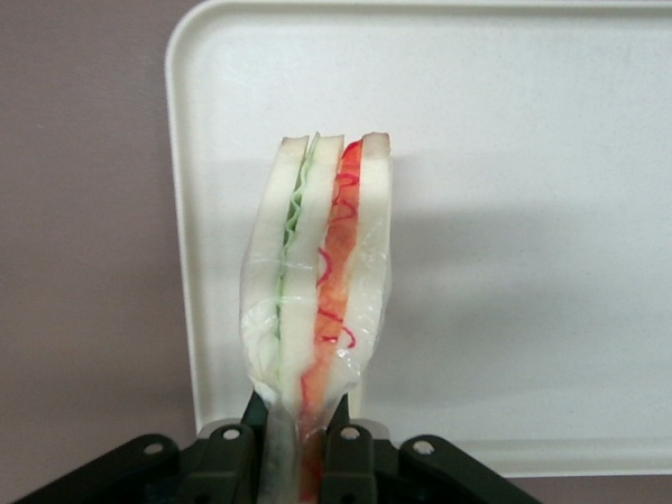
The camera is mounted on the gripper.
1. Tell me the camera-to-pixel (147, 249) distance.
0.242 meters.
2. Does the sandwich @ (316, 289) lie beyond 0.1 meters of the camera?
Yes.
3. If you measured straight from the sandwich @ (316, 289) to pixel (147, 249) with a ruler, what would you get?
0.144 meters.
